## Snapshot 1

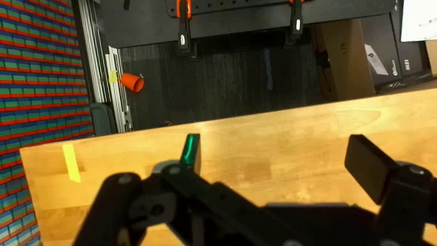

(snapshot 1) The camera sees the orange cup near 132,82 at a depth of 127.1 cm.
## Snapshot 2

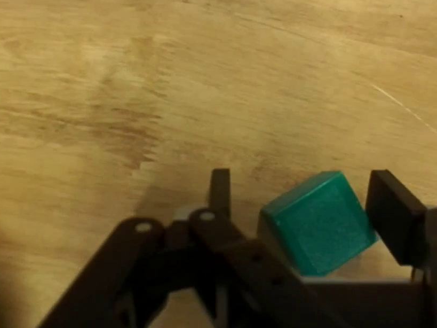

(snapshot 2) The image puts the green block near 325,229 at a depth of 15.8 cm.
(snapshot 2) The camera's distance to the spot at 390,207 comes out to 14.4 cm.
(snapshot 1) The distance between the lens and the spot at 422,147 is 51.6 cm.
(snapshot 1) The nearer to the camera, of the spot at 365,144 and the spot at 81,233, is the spot at 81,233.
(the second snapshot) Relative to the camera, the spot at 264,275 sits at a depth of 8.7 cm.
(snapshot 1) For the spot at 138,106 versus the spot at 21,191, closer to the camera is the spot at 21,191.
